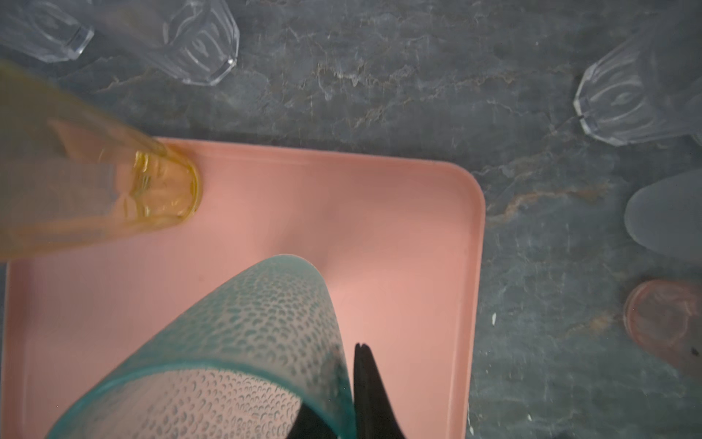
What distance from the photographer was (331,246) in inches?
8.01

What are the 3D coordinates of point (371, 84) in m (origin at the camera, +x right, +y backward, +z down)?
(0.024, -0.205, -0.104)

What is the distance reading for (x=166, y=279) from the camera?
0.684 feet

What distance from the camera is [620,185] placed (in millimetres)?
199

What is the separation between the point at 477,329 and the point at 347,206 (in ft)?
0.474

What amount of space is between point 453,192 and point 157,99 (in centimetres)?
25.9

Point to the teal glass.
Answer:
(247,342)

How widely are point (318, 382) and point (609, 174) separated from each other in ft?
0.885

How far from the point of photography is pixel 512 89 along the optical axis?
0.660 feet

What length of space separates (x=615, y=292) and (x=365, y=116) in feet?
0.802

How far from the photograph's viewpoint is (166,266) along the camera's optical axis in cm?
20.8

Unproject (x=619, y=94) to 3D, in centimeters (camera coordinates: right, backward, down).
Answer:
(22.0, -19.5, -9.2)

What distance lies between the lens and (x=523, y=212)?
0.663 feet

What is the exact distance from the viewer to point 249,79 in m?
0.208

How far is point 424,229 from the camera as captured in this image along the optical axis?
201 mm
